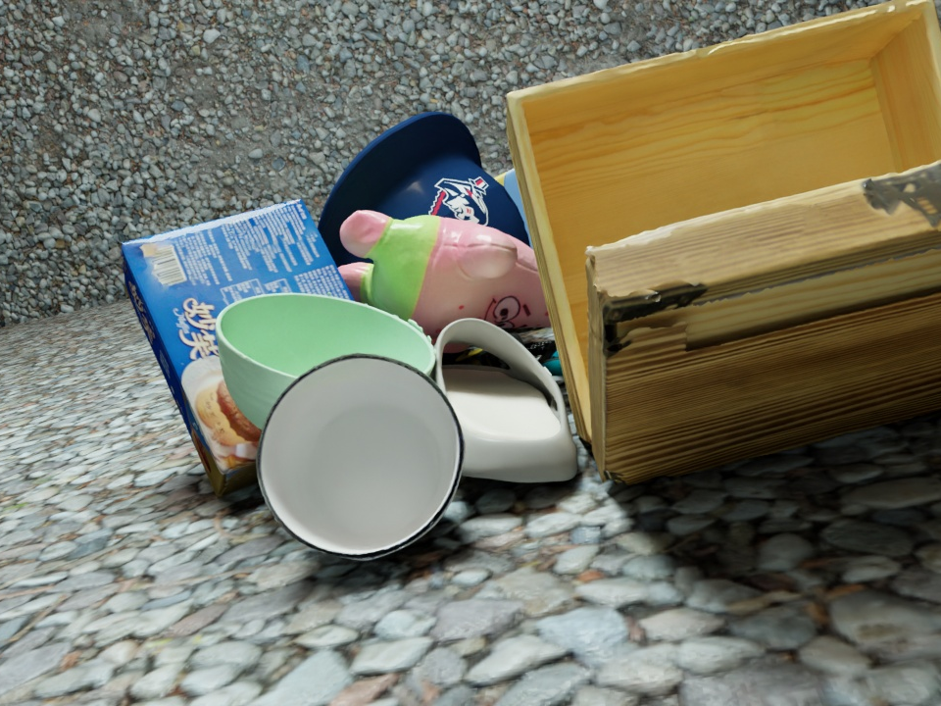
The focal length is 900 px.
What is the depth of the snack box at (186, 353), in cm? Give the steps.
Endpoints: (141, 238), (248, 483)
Real size: about 21.6 cm
Size in the image = sqrt((248 - 141)^2 + (483 - 238)^2) = 267 px
Depth = focal length * real size / size in the image = 900 * 21.6 / 267 = 72.8 cm
